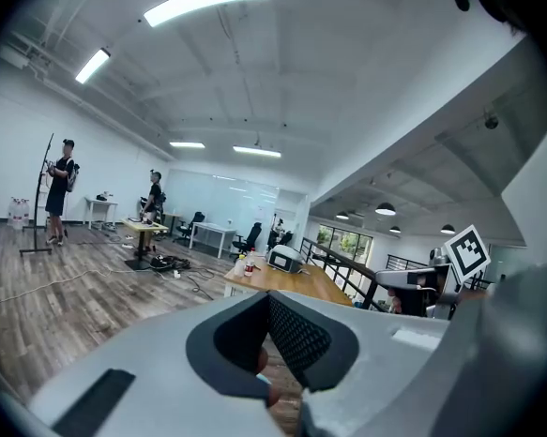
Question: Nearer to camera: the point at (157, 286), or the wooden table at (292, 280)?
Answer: The wooden table at (292, 280).

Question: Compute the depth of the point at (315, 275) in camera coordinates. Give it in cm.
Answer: Approx. 150 cm.

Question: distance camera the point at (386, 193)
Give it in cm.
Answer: Approx. 473 cm.

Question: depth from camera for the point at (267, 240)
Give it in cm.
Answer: Approx. 439 cm.

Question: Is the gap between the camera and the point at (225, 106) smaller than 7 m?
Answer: Yes.

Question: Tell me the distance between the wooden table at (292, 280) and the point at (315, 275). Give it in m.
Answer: Approx. 0.42 m.

